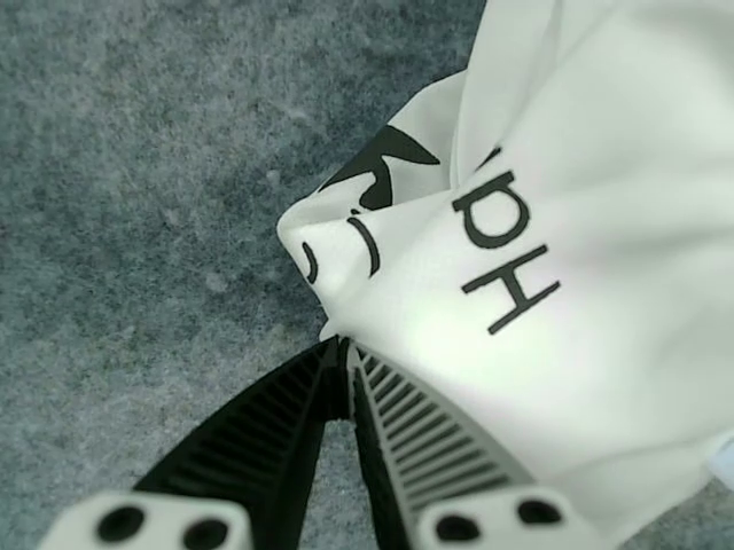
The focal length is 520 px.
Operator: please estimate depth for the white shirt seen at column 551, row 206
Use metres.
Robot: 0.117 meters
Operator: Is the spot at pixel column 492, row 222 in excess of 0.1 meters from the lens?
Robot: Yes
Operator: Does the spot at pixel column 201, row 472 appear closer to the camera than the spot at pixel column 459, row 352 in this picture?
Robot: Yes
